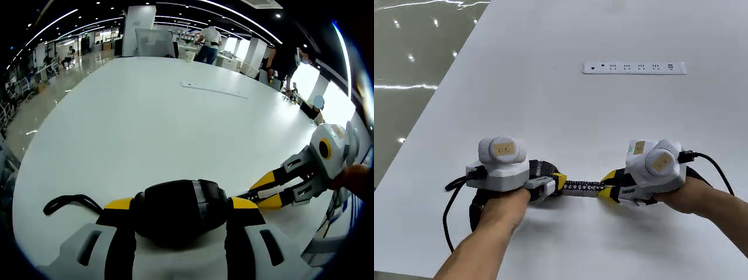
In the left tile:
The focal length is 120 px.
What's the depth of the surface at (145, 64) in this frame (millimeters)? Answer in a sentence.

The surface at (145, 64) appears at a camera distance of 609 mm.

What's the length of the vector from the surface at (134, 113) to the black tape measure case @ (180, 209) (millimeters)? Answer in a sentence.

Measured point to point, the surface at (134, 113) and the black tape measure case @ (180, 209) are 253 mm apart.

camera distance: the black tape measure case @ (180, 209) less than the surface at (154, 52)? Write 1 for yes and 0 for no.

1

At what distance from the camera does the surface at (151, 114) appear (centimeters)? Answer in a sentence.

Along the camera's viewing axis, the surface at (151, 114) is 27.6 cm out.

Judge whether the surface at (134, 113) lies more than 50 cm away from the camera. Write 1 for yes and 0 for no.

0

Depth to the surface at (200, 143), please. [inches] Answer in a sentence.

The surface at (200, 143) has a depth from the camera of 9.5 in.

